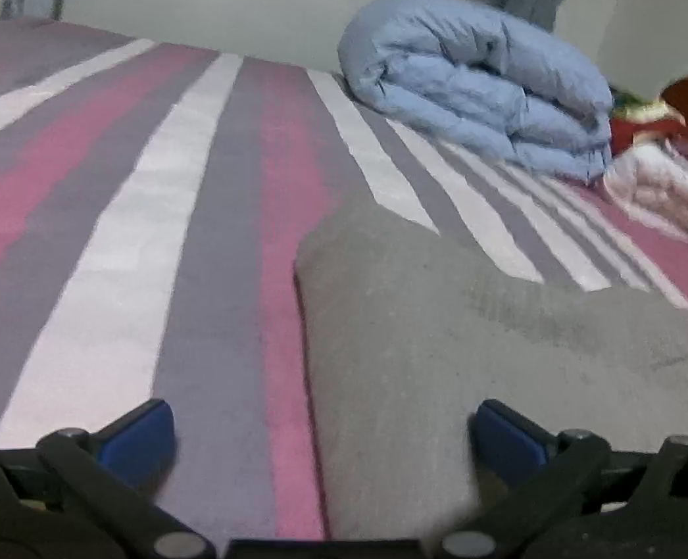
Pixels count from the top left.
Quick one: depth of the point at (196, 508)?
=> Approx. 0.136 m.
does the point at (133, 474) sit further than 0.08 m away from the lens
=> Yes.
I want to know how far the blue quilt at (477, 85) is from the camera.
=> Approx. 0.812 m.
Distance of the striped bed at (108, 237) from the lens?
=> Approx. 0.254 m.
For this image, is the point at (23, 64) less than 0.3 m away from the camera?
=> No.
